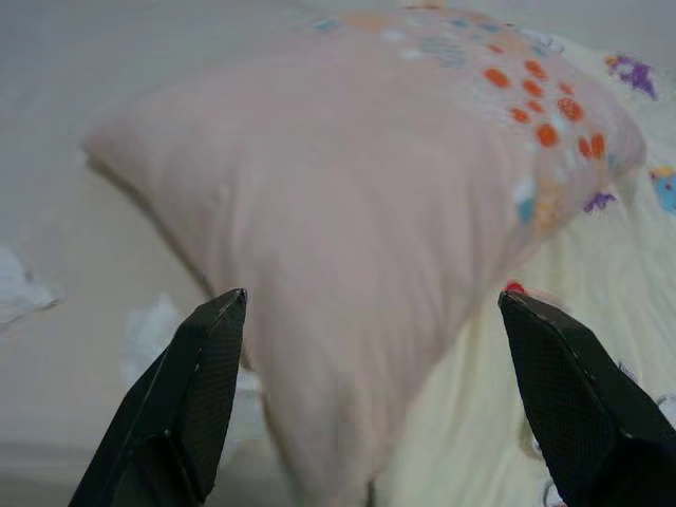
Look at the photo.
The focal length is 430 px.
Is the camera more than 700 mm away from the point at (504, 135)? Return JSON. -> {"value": false}
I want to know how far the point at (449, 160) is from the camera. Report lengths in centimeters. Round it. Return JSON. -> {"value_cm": 35}
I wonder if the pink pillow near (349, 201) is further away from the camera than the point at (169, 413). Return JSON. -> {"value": true}
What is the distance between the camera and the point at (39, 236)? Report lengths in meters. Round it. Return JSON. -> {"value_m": 0.39}
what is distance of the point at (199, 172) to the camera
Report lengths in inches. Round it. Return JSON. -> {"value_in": 13}
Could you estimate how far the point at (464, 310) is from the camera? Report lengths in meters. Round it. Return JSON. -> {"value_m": 0.33}
